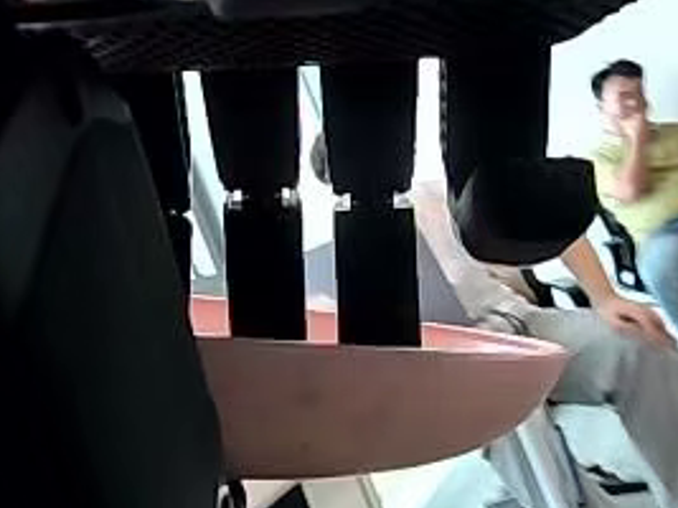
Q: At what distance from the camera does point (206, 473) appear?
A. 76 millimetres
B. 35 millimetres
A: A
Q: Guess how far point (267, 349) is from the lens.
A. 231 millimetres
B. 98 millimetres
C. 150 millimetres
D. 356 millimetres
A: B
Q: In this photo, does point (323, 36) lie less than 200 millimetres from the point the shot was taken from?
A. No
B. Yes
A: B
